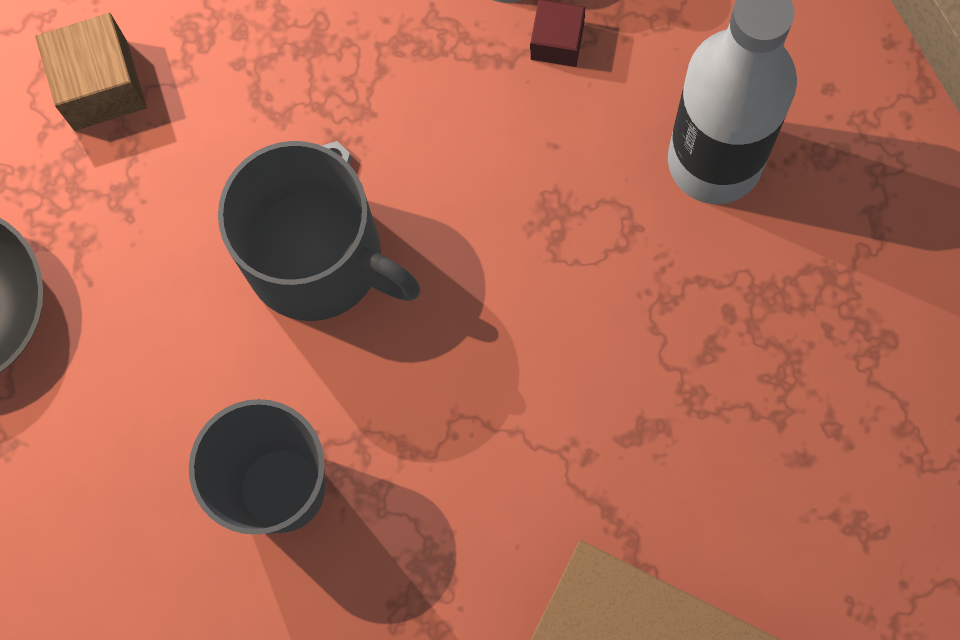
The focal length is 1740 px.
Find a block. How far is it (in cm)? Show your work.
Pixel: (557, 33)
Edges: (533, 29), (581, 37)
Apparent span = sqrt((581 - 533)**2 + (37 - 29)**2) = 49 px
Actual span ~ 3.0 cm
Depth = focal length * actual span / apparent span = 1740 * 3.0 / 49 = 106.5 cm
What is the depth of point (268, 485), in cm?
104.5
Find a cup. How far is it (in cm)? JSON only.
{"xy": [258, 468], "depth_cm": 104.7}
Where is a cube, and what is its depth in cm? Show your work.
Pixel: (90, 72)
Edges: (75, 23), (105, 120)
Apparent span = sqrt((105 - 75)**2 + (120 - 23)**2) = 102 px
Actual span ~ 6.3 cm
Depth = focal length * actual span / apparent span = 1740 * 6.3 / 102 = 107.5 cm
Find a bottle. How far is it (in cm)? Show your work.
Pixel: (734, 103)
Edges: (684, 85), (787, 111)
Apparent span = sqrt((787 - 684)**2 + (111 - 85)**2) = 106 px
Actual span ~ 5.7 cm
Depth = focal length * actual span / apparent span = 1740 * 5.7 / 106 = 93.6 cm
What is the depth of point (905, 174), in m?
1.08
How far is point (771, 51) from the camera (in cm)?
87.8
